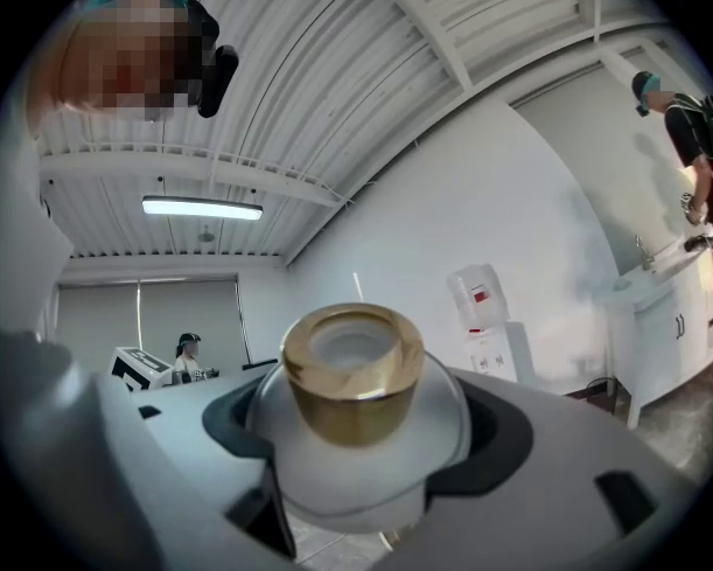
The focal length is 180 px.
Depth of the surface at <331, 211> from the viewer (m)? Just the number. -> 2.417
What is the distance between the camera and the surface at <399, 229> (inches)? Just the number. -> 73.5
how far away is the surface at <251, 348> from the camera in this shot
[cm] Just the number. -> 275.1
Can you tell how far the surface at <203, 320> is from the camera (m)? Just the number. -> 2.546
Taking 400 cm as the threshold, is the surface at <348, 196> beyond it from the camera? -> No
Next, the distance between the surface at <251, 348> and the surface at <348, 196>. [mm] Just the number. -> 2912
